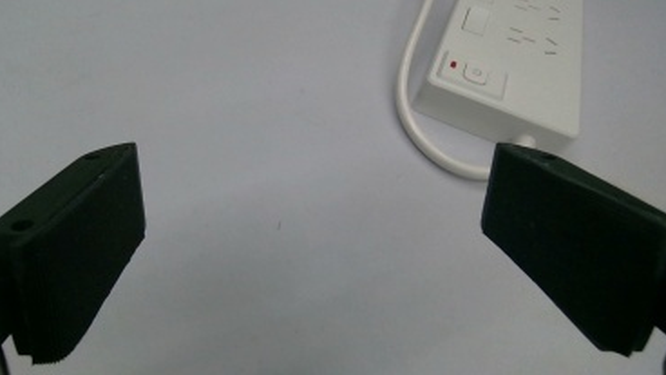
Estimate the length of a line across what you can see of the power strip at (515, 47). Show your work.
Real span ≈ 8.5 cm
Edge pixels: (446, 27), (579, 66)
Span in the image = √((579 - 446)² + (66 - 27)²) = 139 px
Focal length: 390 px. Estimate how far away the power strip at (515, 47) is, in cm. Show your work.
Depth = focal length × real span / span in the image = 390 × 8.5 / 139 = 23.8 cm
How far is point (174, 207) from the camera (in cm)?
19.1
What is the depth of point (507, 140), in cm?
22.8
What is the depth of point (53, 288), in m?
0.063
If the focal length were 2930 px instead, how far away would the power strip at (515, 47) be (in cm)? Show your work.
Depth = focal length × real span / span in the image = 2930 × 8.5 / 139 = 179.2 cm
